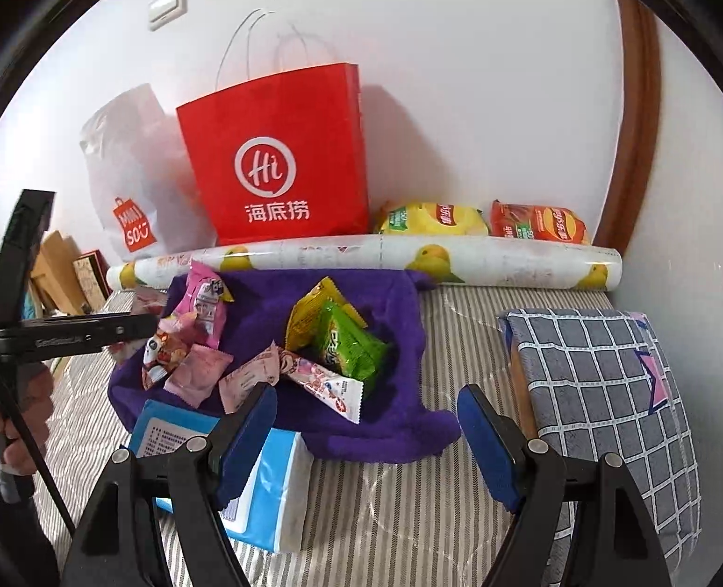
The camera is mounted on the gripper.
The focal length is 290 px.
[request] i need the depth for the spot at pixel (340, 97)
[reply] The distance between the lens and the spot at pixel (340, 97) is 10.1 in.
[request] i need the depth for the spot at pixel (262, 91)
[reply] The distance between the lens and the spot at pixel (262, 91) is 9.9 in.
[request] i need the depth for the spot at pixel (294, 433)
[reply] The distance between the lens and the spot at pixel (294, 433) is 6.8 in.
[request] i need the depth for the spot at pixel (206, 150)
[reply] The distance between the lens and the spot at pixel (206, 150) is 11.8 in.
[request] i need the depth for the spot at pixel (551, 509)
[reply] The distance between the lens and the spot at pixel (551, 509) is 1.6 in.
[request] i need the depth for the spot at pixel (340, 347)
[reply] The distance between the lens and the spot at pixel (340, 347) is 9.4 in.
